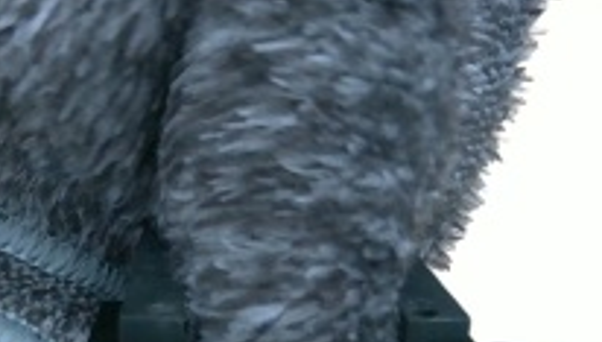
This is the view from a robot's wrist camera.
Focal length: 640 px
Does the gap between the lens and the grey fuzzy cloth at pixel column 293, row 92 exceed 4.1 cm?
Yes.

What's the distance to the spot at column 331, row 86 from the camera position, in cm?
It's roughly 7.8 cm from the lens.

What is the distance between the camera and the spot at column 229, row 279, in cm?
Its depth is about 7.3 cm.

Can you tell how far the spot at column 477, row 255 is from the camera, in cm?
Close to 24.5 cm.

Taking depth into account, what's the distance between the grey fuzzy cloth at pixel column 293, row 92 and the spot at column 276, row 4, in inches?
Approximately 0.4 in.

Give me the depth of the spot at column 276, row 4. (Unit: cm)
Estimated at 7.9 cm.

